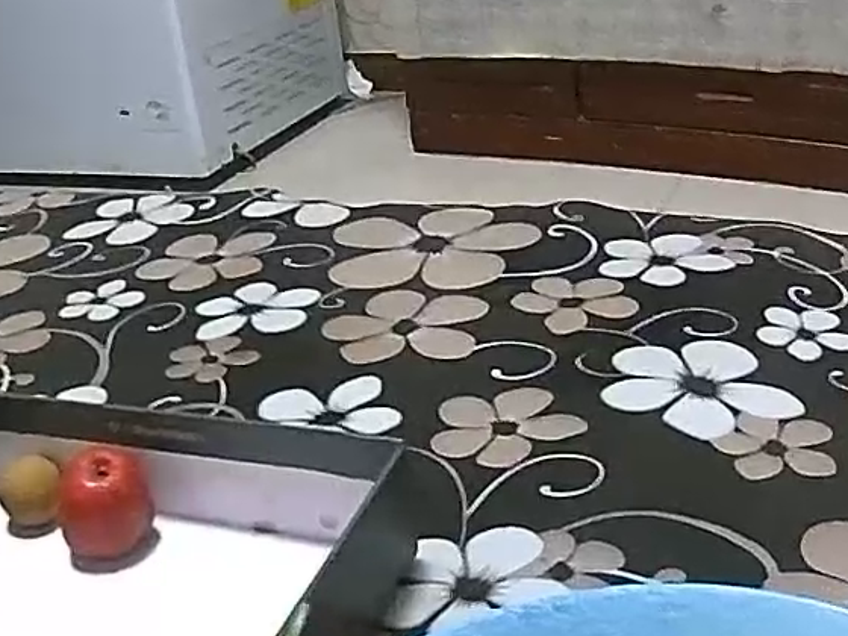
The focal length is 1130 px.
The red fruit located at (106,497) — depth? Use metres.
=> 0.356
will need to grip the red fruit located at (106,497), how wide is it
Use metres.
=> 0.031
